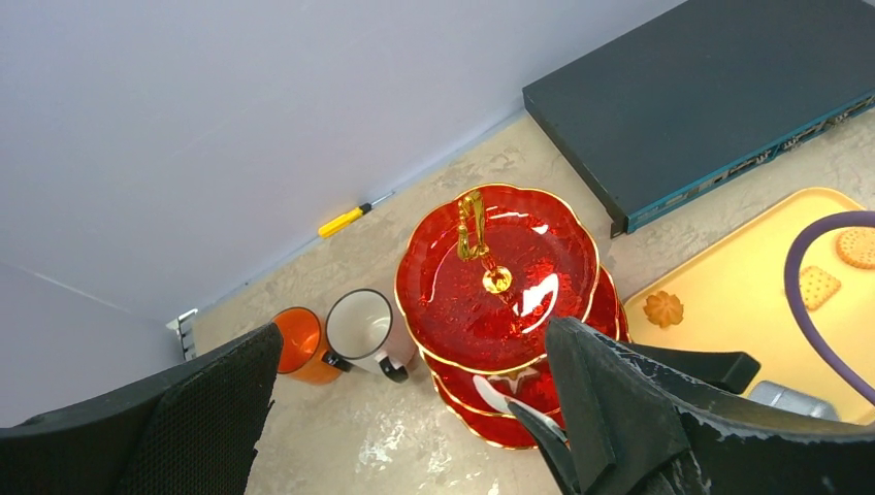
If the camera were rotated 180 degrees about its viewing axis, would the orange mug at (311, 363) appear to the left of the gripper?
No.
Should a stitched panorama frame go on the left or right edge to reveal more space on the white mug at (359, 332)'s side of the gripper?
Left.
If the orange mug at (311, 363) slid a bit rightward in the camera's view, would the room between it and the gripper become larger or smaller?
Smaller.
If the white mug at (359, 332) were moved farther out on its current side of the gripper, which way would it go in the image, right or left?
Left.
